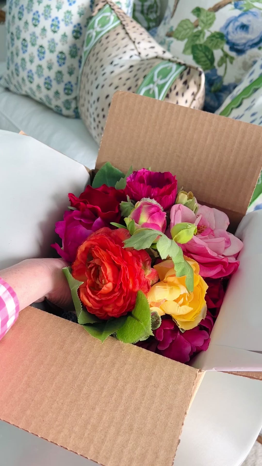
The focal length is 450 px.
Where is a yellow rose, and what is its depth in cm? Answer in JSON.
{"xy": [178, 296], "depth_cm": 53.9}
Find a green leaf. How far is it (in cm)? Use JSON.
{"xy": [76, 300], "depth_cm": 53.6}
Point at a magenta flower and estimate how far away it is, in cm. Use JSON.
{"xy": [180, 340], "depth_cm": 55.4}
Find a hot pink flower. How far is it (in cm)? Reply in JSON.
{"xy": [209, 240], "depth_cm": 59.1}
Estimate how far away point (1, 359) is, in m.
0.499
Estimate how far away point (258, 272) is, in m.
0.561
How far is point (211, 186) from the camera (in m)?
0.693
